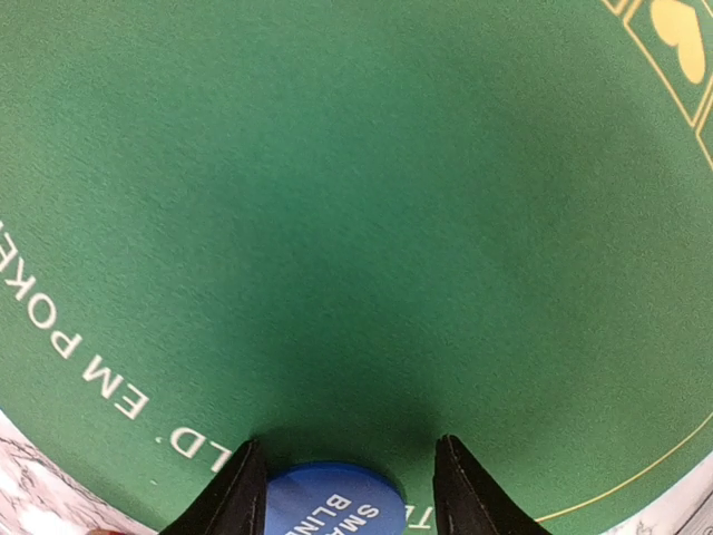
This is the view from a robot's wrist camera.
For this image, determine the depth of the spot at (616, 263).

About 9.1 cm.

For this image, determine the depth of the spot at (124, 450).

About 9.0 cm.

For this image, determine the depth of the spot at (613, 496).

About 11.7 cm.

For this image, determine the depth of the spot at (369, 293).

About 8.6 cm.

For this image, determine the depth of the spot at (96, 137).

About 7.2 cm.

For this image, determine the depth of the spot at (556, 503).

About 11.1 cm.

